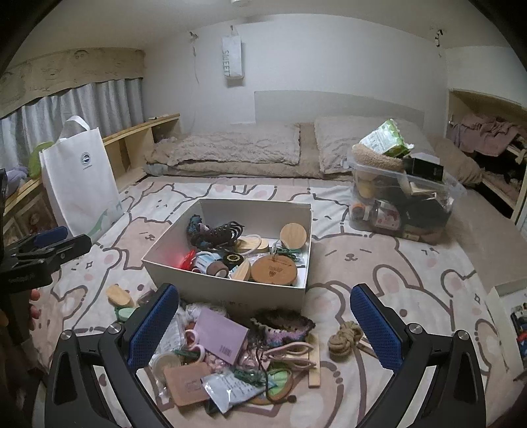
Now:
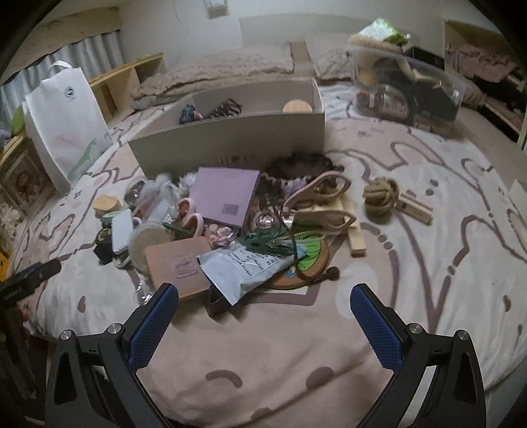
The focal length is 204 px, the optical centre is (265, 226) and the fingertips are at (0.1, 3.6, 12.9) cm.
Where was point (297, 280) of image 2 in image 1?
[266, 401]
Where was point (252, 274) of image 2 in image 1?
[236, 396]
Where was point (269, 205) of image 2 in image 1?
[254, 347]
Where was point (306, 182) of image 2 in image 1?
[282, 342]
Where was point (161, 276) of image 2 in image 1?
[175, 389]
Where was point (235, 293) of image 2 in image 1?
[225, 406]
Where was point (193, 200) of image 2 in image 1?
[197, 333]
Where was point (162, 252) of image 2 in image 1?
[176, 373]
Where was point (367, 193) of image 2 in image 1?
[330, 344]
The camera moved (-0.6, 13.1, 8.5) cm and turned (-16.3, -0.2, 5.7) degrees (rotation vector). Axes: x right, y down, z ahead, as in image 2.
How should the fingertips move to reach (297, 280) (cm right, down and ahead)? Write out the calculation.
Match in image 1: (266, 401)
Lens distortion: too large to triangulate
Depth ≈ 19.3 cm
Right of the camera ≈ 3.2 cm
Down from the camera ≈ 5.4 cm
Offset = (right, down, depth) − fingertips = (3.2, 5.4, 19.3) − (0.1, 3.6, 12.9) = (3.1, 1.8, 6.4) cm
Between the fingers? no
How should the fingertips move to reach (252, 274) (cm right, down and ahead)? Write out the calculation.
Match in image 1: (236, 396)
Lens distortion: too large to triangulate
Depth ≈ 18.6 cm
Right of the camera ≈ -1.3 cm
Down from the camera ≈ 4.5 cm
Offset = (right, down, depth) − fingertips = (-1.3, 4.5, 18.6) − (0.1, 3.6, 12.9) = (-1.4, 0.9, 5.7) cm
Between the fingers? no
